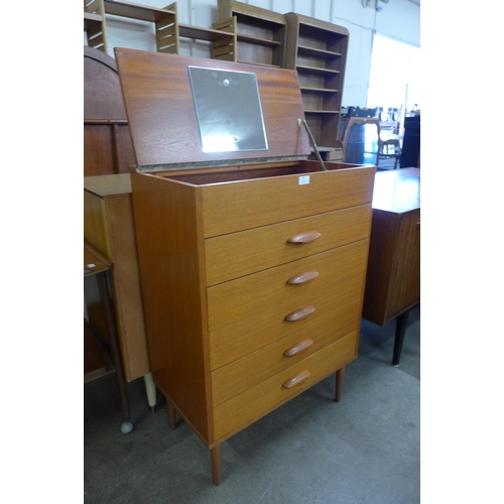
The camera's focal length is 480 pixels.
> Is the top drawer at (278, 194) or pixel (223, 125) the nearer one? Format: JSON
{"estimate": "top drawer at (278, 194)"}
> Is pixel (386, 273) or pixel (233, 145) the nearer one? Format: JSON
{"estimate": "pixel (233, 145)"}
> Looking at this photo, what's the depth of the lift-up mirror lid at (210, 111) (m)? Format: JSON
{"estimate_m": 1.77}
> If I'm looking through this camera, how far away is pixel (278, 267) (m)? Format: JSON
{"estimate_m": 1.64}
